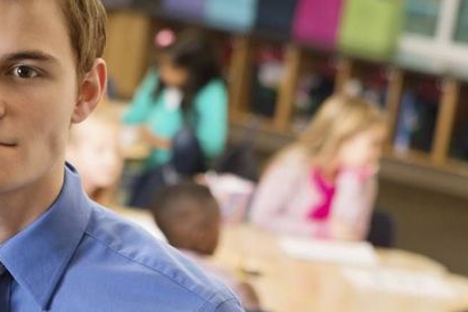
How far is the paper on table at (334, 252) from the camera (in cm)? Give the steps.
Opposite edges: (280, 248), (377, 255)
Actual size ≈ 35.5 cm
Size in the image = √((377 - 280)² + (255 - 248)²) = 97 px
Focal length ≈ 1400 px
Depth = focal length × actual size / size in the image = 1400 × 35.5 / 97 = 512.4 cm
